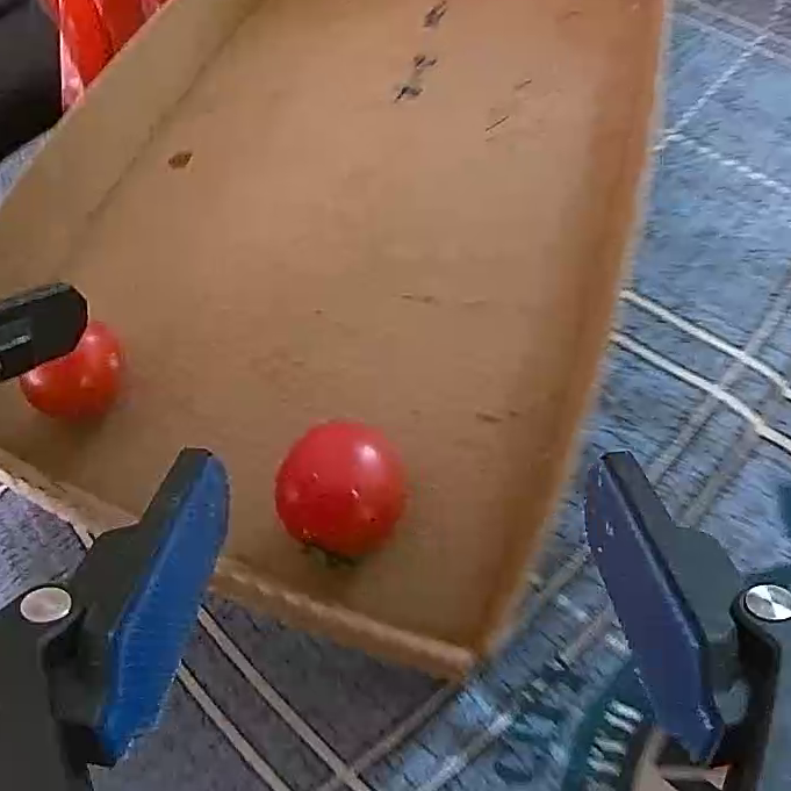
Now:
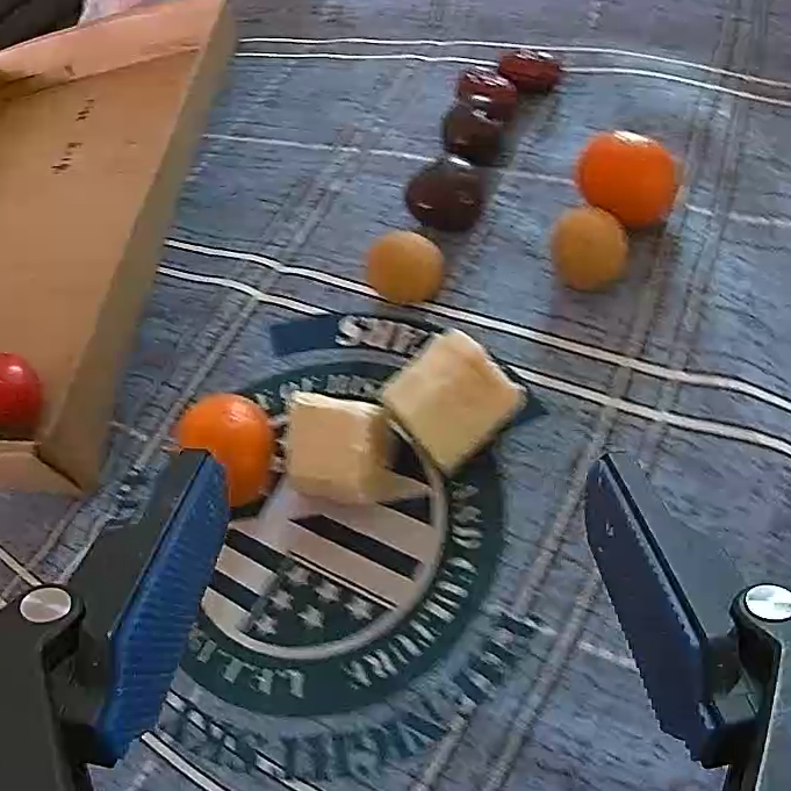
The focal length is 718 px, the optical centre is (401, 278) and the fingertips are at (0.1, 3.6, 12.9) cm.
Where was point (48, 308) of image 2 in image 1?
[398, 316]
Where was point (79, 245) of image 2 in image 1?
[453, 229]
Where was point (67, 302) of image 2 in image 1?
[437, 319]
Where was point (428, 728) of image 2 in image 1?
out of view
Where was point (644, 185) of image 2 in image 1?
out of view
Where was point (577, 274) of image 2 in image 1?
out of view
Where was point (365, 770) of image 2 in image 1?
out of view
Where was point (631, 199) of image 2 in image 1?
out of view
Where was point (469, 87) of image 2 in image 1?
out of view
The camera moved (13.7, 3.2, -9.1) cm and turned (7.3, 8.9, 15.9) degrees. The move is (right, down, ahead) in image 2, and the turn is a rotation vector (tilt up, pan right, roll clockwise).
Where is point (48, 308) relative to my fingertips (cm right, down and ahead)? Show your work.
Match in image 1: (398, 316)
Lens distortion: too large to triangulate
Estimated depth: about 29.9 cm
Right of the camera: about -16.1 cm
Down from the camera: about 1.4 cm
From the fingertips = (right, down, depth) - fingertips = (-16.1, 1.4, 29.9) - (0.1, 3.6, 12.9) = (-16.2, -2.2, 17.0) cm
Would closing now pinch that exact spot? no
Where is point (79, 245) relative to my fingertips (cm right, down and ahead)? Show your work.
Match in image 1: (453, 229)
Lens distortion: too large to triangulate
Estimated depth: about 32.2 cm
Right of the camera: about -15.6 cm
Down from the camera: about -1.6 cm
From the fingertips = (right, down, depth) - fingertips = (-15.6, -1.6, 32.2) - (0.1, 3.6, 12.9) = (-15.7, -5.2, 19.3) cm
Would closing now pinch that exact spot? no
